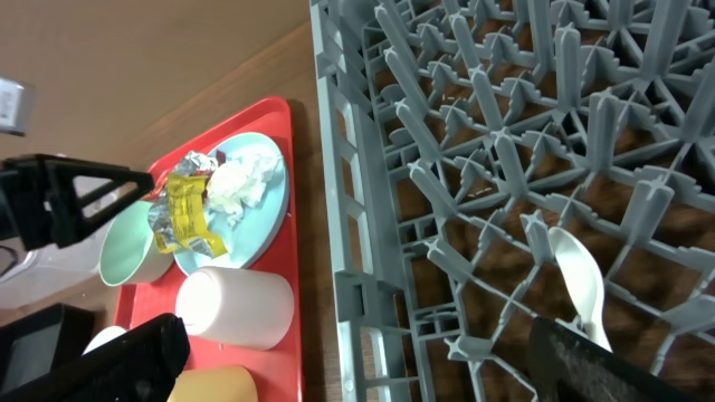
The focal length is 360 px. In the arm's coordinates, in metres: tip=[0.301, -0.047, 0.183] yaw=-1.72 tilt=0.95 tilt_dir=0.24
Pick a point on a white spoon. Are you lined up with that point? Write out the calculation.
White spoon: at (582, 278)
Spot straight below the gripper: (453, 347)
Error right in the image ≈ 0.063 m
Error up in the image ≈ 0.037 m
Image right, in the arm's axes = (cos(yaw), sin(yaw)) = (cos(-1.72), sin(-1.72)) = (-0.149, -0.989)
Image up, in the arm's axes = (-sin(yaw), cos(yaw)) = (0.989, -0.149)
Move = error right × image right + error up × image up = 0.063 × (-0.149, -0.989) + 0.037 × (0.989, -0.149) = (0.027, -0.068) m
Target = tip + move = (0.301, -0.047) + (0.027, -0.068) = (0.328, -0.115) m
Length of the move = √(0.027² + (-0.068)²) = 0.073 m
Lined up (within 0.02 m)? 0.073 ≥ 0.02, so no
